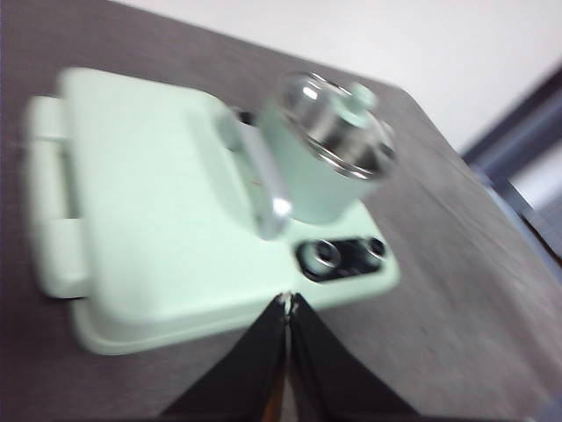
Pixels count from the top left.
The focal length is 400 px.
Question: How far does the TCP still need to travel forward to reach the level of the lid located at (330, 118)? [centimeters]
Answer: Approx. 33 cm.

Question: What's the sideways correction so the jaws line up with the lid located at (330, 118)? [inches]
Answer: Looks like 2 in to the right.

